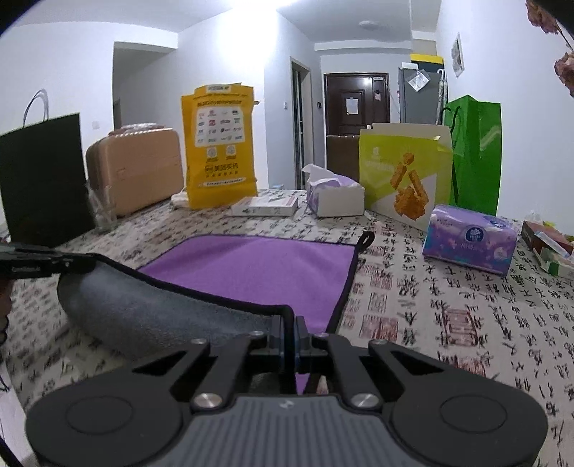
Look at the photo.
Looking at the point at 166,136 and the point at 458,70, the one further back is the point at 458,70.
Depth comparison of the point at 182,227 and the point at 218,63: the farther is the point at 218,63.
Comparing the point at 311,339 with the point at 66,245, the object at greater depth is the point at 66,245.
